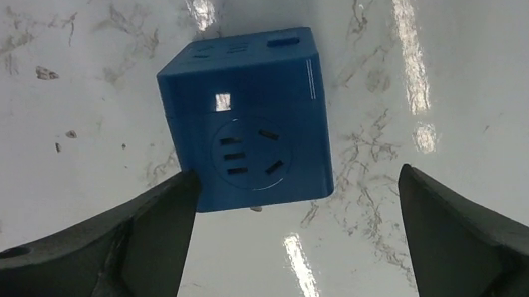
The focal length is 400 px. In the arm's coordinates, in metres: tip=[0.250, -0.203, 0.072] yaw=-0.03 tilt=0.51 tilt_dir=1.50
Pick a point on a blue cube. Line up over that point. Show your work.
Blue cube: pixel (242, 96)
Going straight down, the gripper lands at: (296, 173)
Gap right in the picture ~ -0.020 m
Gap up in the picture ~ 0.031 m
Picture right, in the arm's axes = (cos(yaw), sin(yaw)) = (cos(-0.03), sin(-0.03)) = (1.000, -0.030)
Picture up, in the arm's axes = (-sin(yaw), cos(yaw)) = (0.030, 1.000)
Move = gap right * picture right + gap up * picture up = -0.020 * (1.000, -0.030) + 0.031 * (0.030, 1.000) = (-0.019, 0.032) m
Goal = tip + move = (0.250, -0.203) + (-0.019, 0.032) = (0.231, -0.171) m
Length of the move = sqrt((-0.019)**2 + 0.032**2) = 0.037 m
Lined up already (within 0.02 m)? 0.037 >= 0.02, so no
